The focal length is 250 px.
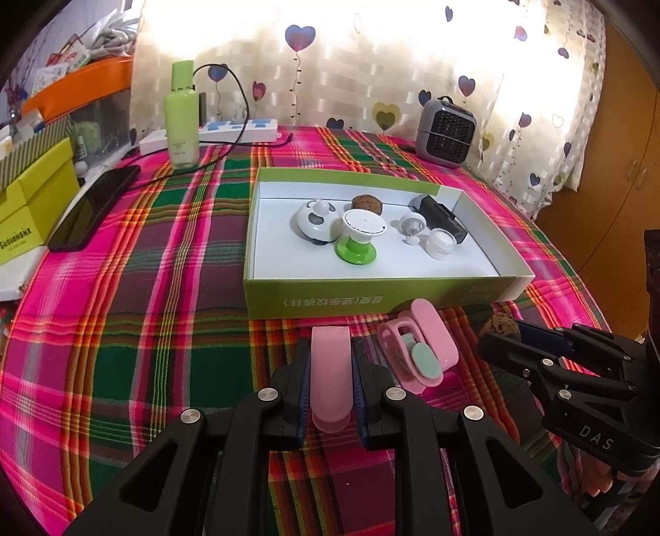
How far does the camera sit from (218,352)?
0.435 feet

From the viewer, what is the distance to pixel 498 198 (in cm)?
39.0

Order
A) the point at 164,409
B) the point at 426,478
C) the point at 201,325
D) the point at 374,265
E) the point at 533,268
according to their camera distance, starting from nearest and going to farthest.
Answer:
1. the point at 426,478
2. the point at 164,409
3. the point at 201,325
4. the point at 374,265
5. the point at 533,268

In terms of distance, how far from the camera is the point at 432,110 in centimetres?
35.9

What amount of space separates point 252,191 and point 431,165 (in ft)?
1.132

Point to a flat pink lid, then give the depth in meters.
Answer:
(330, 377), 0.103 meters

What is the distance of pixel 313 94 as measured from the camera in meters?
0.439

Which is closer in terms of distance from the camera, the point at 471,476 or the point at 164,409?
the point at 471,476

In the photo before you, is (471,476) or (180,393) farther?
(180,393)

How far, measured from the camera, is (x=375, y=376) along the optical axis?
89mm

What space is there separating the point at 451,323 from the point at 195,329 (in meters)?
0.176

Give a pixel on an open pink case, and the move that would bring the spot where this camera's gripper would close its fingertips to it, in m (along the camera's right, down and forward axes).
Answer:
[416, 350], offset (0.048, 0.003, -0.001)

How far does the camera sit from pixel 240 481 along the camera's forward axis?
0.140 ft

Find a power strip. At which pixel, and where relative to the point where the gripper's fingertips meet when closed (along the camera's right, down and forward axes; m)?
[231, 130], offset (-0.159, -0.278, 0.207)

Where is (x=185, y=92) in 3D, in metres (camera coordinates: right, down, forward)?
(-0.176, -0.230, 0.210)

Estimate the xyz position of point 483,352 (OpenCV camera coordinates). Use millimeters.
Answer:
(93, 43, 128)

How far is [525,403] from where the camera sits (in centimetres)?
13.0

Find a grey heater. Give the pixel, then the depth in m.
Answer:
(445, 132), 0.381 m

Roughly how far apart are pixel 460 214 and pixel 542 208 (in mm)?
883

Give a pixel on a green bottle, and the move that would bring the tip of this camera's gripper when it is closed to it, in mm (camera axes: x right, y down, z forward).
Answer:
[181, 119], offset (-184, -236, 100)

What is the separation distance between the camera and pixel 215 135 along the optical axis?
0.334 m

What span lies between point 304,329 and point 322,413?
63 mm

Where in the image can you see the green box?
(371, 303)
